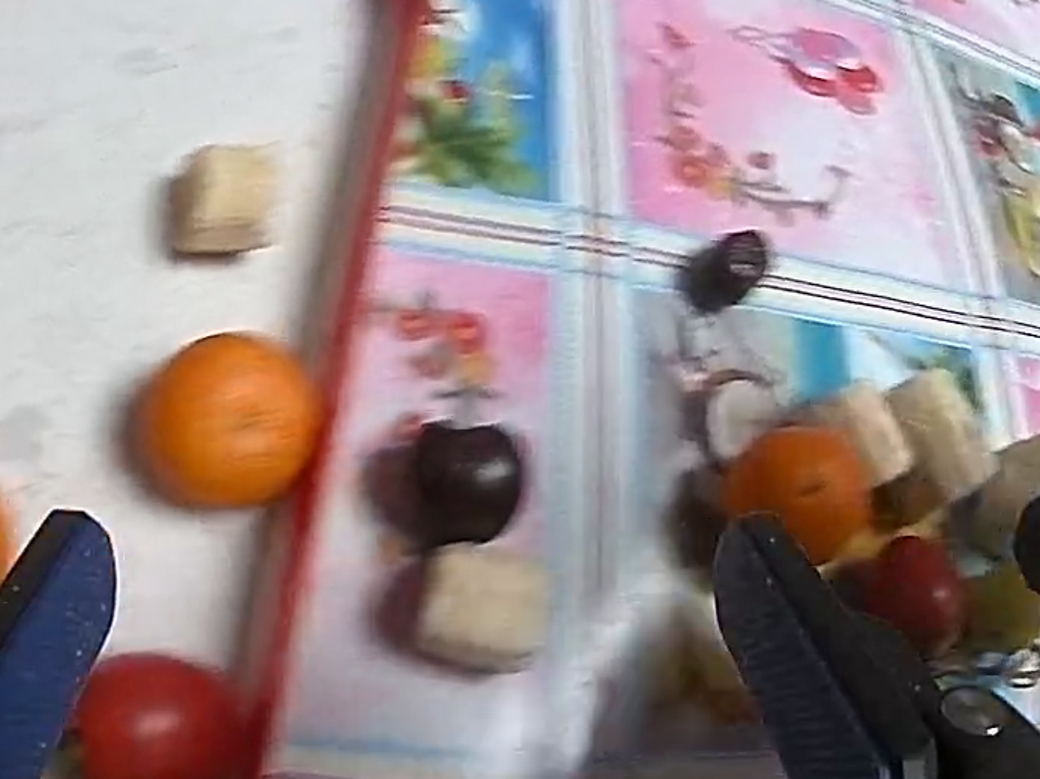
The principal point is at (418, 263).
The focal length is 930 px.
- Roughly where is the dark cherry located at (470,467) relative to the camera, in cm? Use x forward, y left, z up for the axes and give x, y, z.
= 18.8, -1.1, -4.0
